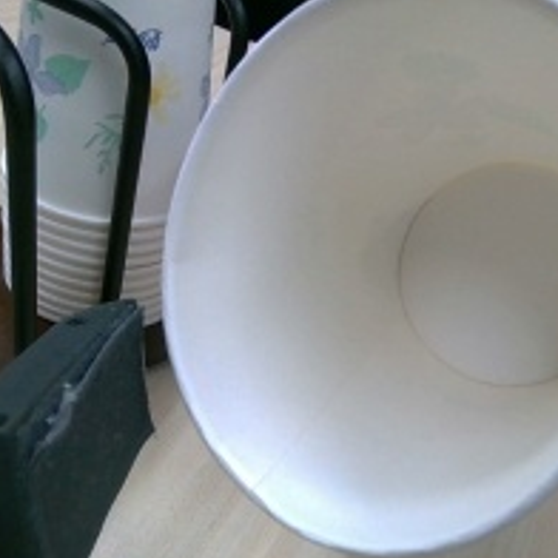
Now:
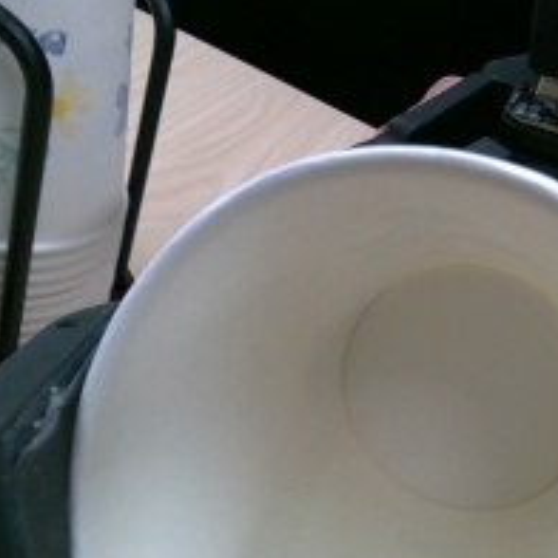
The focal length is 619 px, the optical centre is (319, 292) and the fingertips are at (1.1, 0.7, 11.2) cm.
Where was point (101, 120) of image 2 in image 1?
[188, 107]
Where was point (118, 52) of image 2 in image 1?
[201, 47]
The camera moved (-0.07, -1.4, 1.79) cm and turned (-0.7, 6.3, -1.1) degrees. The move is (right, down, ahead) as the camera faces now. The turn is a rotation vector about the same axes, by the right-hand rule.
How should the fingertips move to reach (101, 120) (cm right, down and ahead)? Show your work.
Same point in image 1: (188, 107)
Lens distortion: small
Without the rotation = (188, 107) rotated by (0.7, -6.3, 1.1) degrees = (118, 90)
Parallax in y = 90 − 120 = -30 px
Pixels from centre = 90 − 292 = -202 px
Depth = (focal length × move down − pixels from centre × move ahead) ÷ parallax = (619 × (-1.4) − (-202) × 1.79) ÷ (-30) = (-866.6 − (-361.58)) ÷ (-30) = -505.02 ÷ (-30) = 16.8 cm
Right of the camera = (x − centre x) × depth ÷ focal length = (101 − 319) × 16.8 ÷ 619 = -5.9 cm
Down from the camera = (y − centre y) × depth ÷ focal length = (120 − 292) × 16.8 ÷ 619 = -4.7 cm
From the fingertips = (right, down, depth) − fingertips = (-5.9, -4.7, 16.8) − (1.1, 0.7, 11.2) = (-7.0, -5.4, 5.6) cm
Between the fingers? no
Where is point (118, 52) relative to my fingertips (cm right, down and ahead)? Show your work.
Same point in image 1: (201, 47)
Lens distortion: small
Without the rotation = (201, 47) rotated by (0.7, -6.3, 1.1) degrees = (133, 28)
Parallax in y = 28 − 52 = -24 px
Pixels from centre = 28 − 292 = -264 px
Depth = (focal length × move down − pixels from centre × move ahead) ÷ parallax = (619 × (-1.4) − (-264) × 1.79) ÷ (-24) = (-866.6 − (-472.56)) ÷ (-24) = -394.04 ÷ (-24) = 16.4 cm
Right of the camera = (x − centre x) × depth ÷ focal length = (118 − 319) × 16.4 ÷ 619 = -5.3 cm
Down from the camera = (y − centre y) × depth ÷ focal length = (52 − 292) × 16.4 ÷ 619 = -6.4 cm
From the fingertips = (right, down, depth) − fingertips = (-5.3, -6.4, 16.4) − (1.1, 0.7, 11.2) = (-6.4, -7.1, 5.2) cm
Between the fingers? no
